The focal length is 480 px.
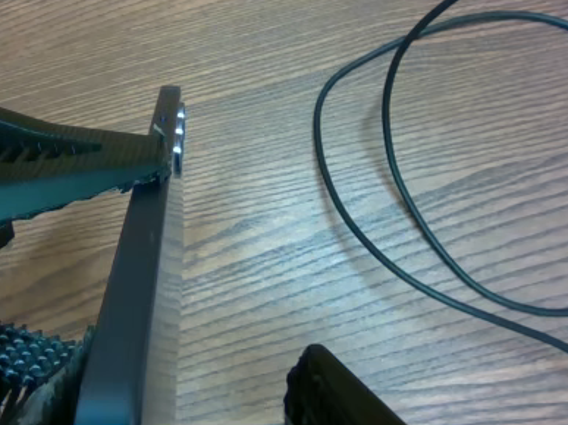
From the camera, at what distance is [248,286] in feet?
1.03

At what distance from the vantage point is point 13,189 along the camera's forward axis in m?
0.09

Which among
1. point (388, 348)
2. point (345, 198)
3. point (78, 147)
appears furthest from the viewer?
point (345, 198)

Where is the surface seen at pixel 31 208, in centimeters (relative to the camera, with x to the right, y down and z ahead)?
(-5.1, -0.1, 9.1)

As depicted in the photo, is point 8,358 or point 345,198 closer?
point 8,358

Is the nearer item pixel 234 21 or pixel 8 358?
pixel 8 358

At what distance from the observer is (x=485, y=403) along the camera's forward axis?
11.71 inches

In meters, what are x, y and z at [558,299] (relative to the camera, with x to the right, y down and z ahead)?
(0.161, 0.051, 0.311)

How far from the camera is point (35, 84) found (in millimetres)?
350

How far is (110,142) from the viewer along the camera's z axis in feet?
0.36

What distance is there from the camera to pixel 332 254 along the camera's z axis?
12.51 inches

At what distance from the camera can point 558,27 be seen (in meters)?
0.35

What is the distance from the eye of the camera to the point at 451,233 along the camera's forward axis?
32.1 cm

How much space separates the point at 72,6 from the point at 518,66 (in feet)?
1.12

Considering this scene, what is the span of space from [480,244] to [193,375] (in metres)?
0.20

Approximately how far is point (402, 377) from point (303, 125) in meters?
0.17

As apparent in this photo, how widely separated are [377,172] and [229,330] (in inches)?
5.64

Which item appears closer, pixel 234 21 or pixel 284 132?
pixel 284 132

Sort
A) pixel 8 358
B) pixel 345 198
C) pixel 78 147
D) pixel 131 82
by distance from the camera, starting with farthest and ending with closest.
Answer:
1. pixel 131 82
2. pixel 345 198
3. pixel 8 358
4. pixel 78 147

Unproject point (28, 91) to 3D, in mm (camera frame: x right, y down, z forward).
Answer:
(-202, -96, 349)

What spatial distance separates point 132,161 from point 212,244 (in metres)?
0.22

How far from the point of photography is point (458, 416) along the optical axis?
29.6 cm
